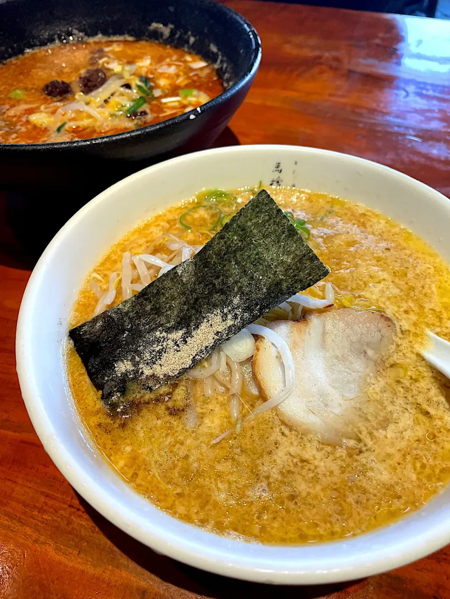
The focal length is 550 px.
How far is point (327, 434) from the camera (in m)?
0.225
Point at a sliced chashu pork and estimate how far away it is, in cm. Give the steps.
Position in the image: (325, 368)
Edges: (283, 419), (372, 312)
Span in pixels = √((372 − 283)² + (419 − 312)²) = 139 px
Actual span ≈ 6.1 cm
Depth = focal length × actual span ÷ span in pixels = 550 × 6.1 ÷ 139 = 24.1 cm
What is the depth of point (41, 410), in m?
0.207
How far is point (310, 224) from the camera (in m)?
0.301
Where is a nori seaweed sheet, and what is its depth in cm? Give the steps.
Position in the image: (197, 303)
Edges: (90, 378), (297, 233)
Span in pixels = √((297 − 90)² + (378 − 233)²) = 253 px
Actual span ≈ 11.0 cm
Depth = focal length × actual span ÷ span in pixels = 550 × 11.0 ÷ 253 = 23.9 cm
